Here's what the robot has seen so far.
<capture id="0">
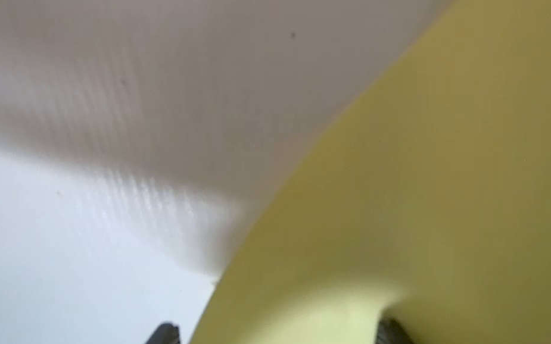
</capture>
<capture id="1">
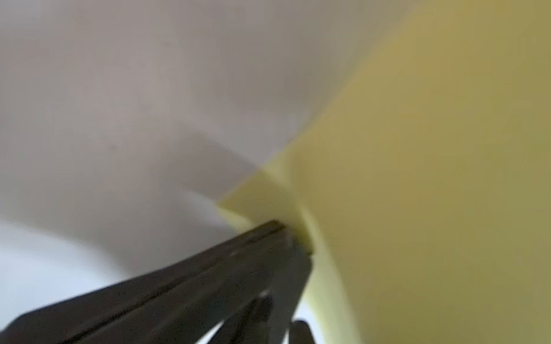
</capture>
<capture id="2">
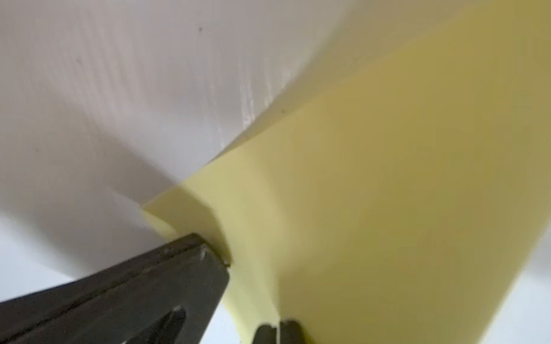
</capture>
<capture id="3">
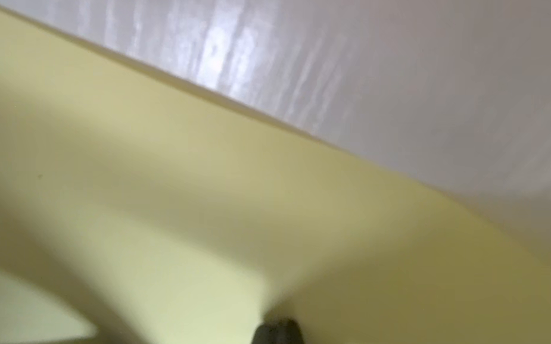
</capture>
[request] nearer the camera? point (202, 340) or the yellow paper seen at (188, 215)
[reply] the yellow paper seen at (188, 215)
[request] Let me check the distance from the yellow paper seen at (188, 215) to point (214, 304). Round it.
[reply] 1 inch
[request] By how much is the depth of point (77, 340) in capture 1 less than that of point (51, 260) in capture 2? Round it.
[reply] 3 inches
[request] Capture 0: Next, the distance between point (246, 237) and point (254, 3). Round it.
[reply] 2 inches
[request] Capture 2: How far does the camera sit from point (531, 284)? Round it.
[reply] 4 inches
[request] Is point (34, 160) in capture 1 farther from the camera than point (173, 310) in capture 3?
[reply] yep
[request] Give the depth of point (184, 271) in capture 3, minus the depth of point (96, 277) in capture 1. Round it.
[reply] -4 inches
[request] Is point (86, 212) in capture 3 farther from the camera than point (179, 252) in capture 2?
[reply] nope
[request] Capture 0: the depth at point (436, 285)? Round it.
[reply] 3 inches
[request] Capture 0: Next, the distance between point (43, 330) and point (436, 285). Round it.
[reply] 6 inches
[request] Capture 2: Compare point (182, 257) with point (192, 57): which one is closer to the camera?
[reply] point (192, 57)
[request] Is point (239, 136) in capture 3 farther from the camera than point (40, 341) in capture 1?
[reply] nope
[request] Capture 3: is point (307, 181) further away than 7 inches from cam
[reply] nope
